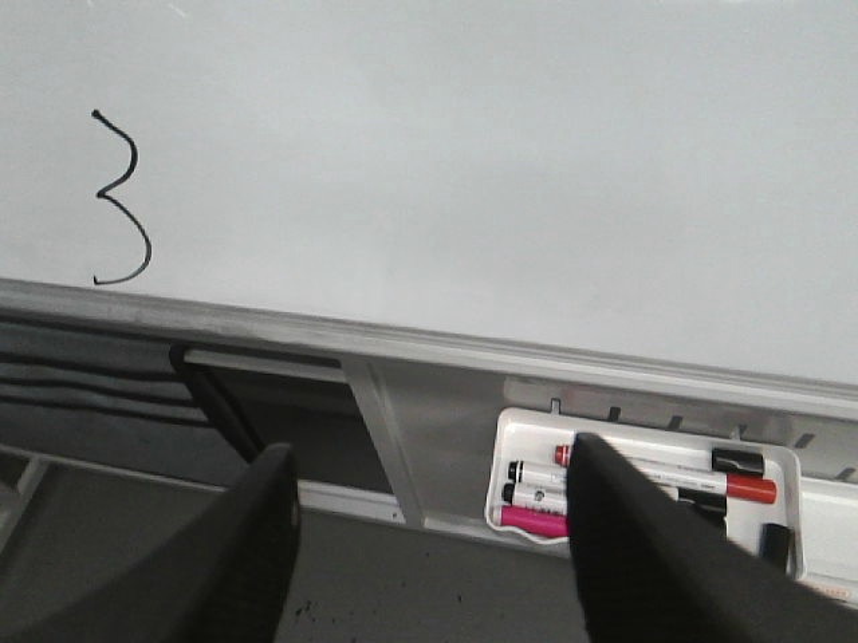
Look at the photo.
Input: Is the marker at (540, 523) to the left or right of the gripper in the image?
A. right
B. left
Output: A.
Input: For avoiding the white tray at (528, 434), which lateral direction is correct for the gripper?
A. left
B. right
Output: A.
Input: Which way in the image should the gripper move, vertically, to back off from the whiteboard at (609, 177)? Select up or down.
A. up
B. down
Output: B.
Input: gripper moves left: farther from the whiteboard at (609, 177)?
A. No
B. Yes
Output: B.
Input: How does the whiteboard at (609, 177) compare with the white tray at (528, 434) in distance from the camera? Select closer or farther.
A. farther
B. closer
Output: B.
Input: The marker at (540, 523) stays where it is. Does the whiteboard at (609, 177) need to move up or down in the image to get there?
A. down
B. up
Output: A.
